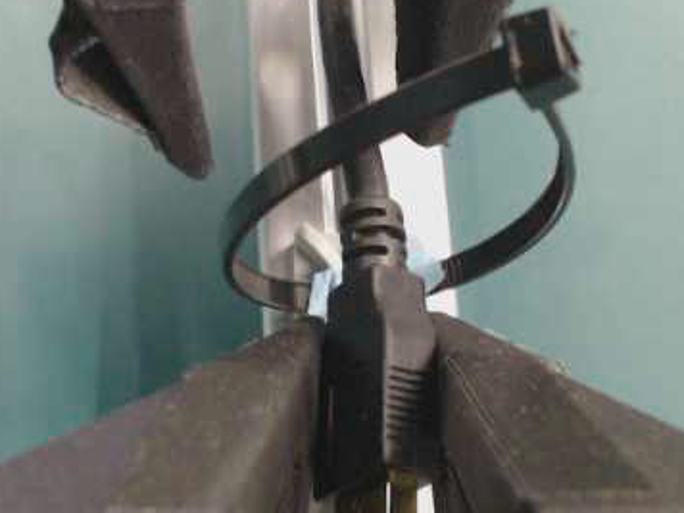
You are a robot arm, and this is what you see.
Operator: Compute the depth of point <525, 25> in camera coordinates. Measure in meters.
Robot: 0.120 m
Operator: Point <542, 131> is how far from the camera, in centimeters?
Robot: 23.2 cm
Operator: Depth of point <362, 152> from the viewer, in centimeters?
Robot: 15.6 cm
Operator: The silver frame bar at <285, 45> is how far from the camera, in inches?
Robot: 8.4 in
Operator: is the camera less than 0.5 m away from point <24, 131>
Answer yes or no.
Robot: yes
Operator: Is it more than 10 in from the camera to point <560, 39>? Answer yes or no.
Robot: no
